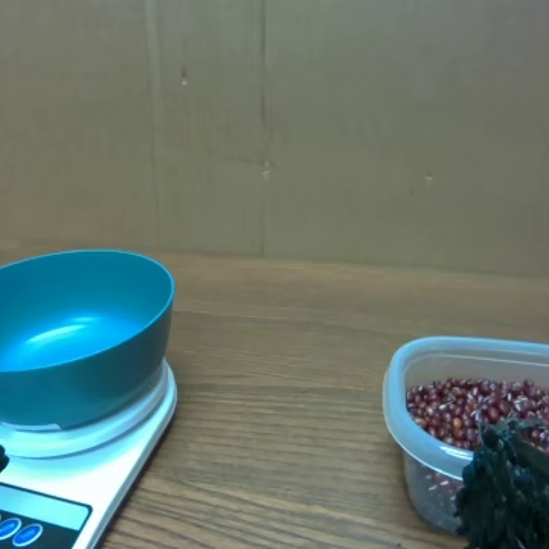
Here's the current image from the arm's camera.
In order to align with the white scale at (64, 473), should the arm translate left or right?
left

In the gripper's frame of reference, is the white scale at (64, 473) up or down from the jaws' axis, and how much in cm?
down 16.8

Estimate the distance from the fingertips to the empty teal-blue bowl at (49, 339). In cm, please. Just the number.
34.7

